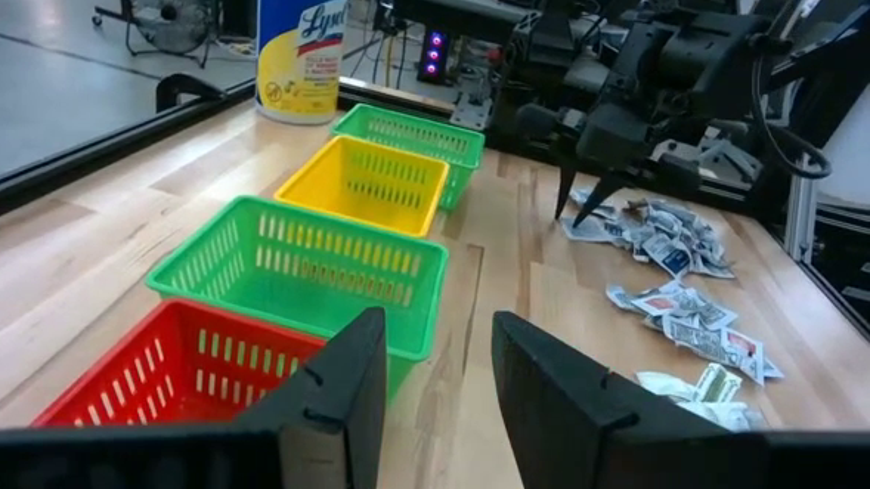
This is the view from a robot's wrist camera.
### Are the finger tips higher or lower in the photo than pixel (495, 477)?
higher

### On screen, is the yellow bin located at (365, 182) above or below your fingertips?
above

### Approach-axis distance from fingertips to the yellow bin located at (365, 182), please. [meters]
0.371

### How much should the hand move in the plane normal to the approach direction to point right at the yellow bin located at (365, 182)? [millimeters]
left: 47 / down: 47

